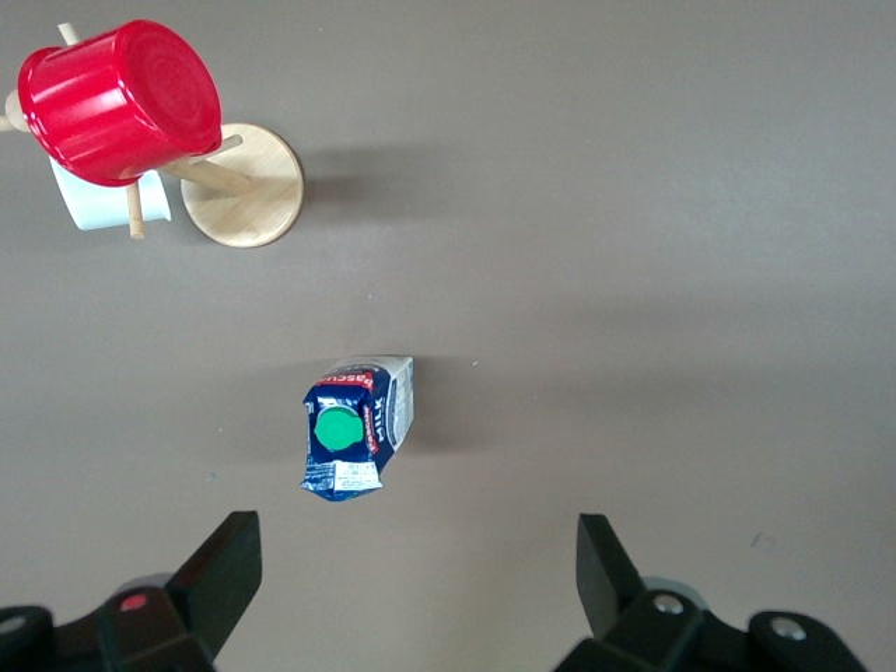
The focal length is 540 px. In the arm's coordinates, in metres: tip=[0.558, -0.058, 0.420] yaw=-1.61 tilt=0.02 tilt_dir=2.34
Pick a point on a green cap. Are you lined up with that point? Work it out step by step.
Green cap: at (340, 427)
Spot straight below the gripper: (450, 357)
Offset right in the picture ≈ -0.077 m
Offset up in the picture ≈ -0.025 m
Picture right, in the arm's axes = (cos(yaw), sin(yaw)) = (cos(-1.61), sin(-1.61)) = (-0.039, -0.999)
Picture up, in the arm's axes = (-sin(yaw), cos(yaw)) = (0.999, -0.039)
Move = offset right × picture right + offset up × picture up = -0.077 × (-0.039, -0.999) + (-0.025) × (0.999, -0.039) = (-0.022, 0.078) m
Target = tip + move = (0.558, -0.058) + (-0.022, 0.078) = (0.536, 0.020) m
Length of the move = √((-0.022)² + 0.078²) = 0.081 m
Lined up (within 0.02 m)? 0.081 ≥ 0.02, so no
